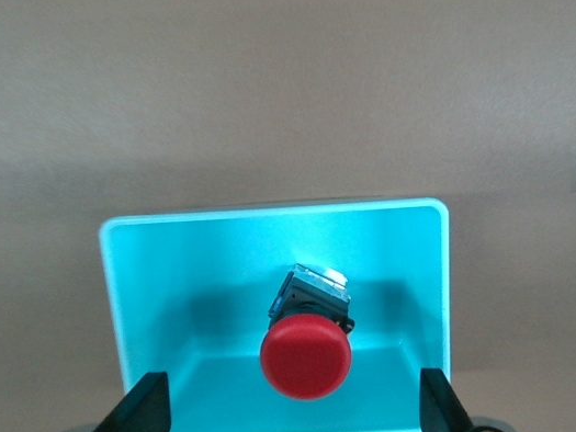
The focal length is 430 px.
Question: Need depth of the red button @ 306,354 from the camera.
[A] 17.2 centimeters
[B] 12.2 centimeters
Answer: [A]

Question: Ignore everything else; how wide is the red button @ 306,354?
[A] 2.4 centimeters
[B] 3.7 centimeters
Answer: [B]

